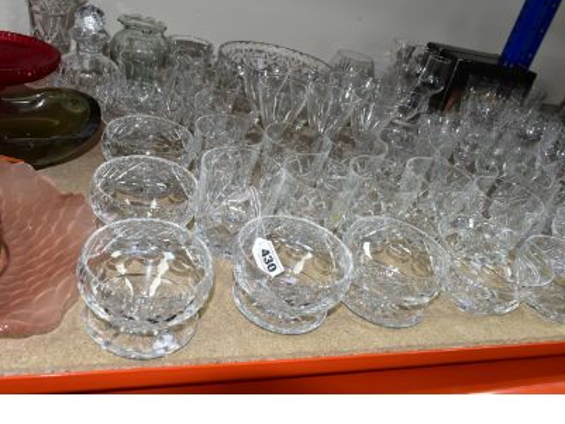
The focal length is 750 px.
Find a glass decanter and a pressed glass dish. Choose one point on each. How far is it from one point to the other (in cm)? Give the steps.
Glass decanter: at (90, 59), depth ≈ 126.1 cm
Pressed glass dish: at (23, 124), depth ≈ 108.8 cm
Gap in the image plane ≈ 13.4 cm
Depth gap = 126.1 - 108.8 = 17.3 cm
Total distance = √(gap in the image plane² + depth gap²) = √(13.4² + 17.3²) = 21.9 cm
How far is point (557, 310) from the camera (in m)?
1.039
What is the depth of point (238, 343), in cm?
87.9
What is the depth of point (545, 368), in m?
1.071
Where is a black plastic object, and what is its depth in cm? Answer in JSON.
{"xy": [476, 69], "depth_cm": 134.7}
